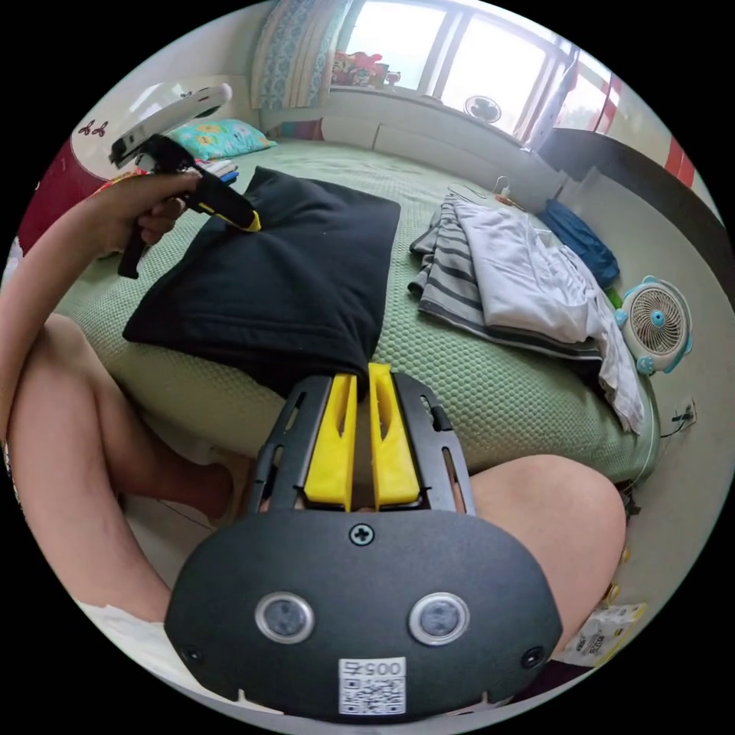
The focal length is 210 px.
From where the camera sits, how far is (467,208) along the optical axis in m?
0.283

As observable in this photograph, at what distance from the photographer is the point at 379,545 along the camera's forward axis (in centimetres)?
4.3

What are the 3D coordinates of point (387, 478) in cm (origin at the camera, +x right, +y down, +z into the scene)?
(0.6, 3.4, 6.5)

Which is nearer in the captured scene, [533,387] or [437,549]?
[437,549]

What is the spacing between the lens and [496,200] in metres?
0.750

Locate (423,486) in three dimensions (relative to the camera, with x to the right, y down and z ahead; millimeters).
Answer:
(17, 36, 61)

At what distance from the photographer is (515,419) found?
173 mm

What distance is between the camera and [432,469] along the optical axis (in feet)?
0.216

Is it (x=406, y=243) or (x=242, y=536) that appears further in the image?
(x=406, y=243)

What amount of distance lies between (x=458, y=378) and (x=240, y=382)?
18.3cm

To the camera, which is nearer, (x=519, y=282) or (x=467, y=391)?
(x=467, y=391)

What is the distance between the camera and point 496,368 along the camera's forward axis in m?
0.189

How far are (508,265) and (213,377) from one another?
1.156 feet

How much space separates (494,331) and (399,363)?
0.118 m

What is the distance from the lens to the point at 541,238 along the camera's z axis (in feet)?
0.904

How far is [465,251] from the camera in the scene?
23.4 centimetres

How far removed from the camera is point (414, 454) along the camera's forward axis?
71 millimetres

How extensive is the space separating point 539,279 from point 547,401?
163 mm

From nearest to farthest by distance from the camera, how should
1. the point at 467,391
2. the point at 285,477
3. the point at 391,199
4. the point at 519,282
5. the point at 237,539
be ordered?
the point at 237,539 → the point at 285,477 → the point at 467,391 → the point at 519,282 → the point at 391,199

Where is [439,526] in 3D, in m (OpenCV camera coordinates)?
(0.018, 0.040, 0.046)

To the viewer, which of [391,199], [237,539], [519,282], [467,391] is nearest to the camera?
[237,539]

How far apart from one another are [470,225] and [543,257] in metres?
0.129

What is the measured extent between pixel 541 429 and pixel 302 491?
22.7 cm
